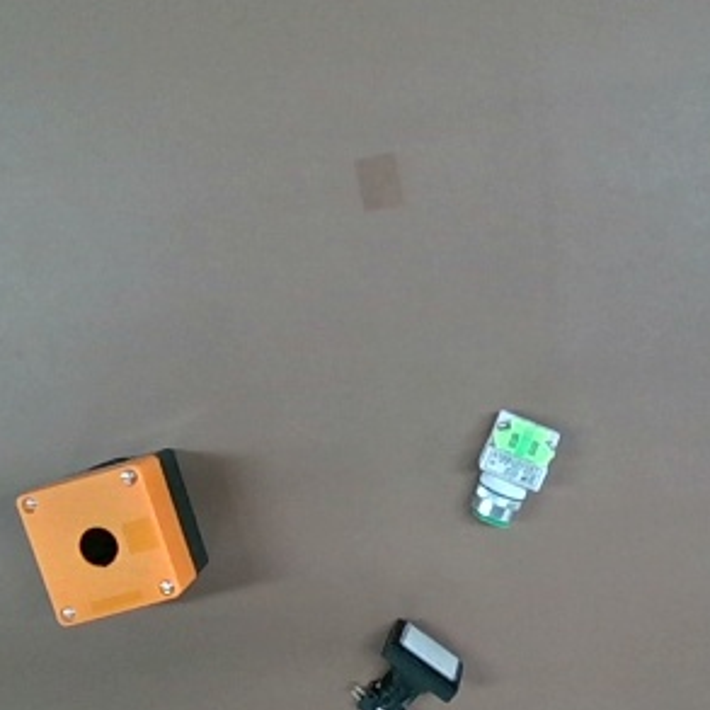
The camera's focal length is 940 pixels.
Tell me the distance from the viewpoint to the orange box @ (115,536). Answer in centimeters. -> That's 51.2 centimeters.
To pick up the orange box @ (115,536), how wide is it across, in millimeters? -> 88 millimeters wide.
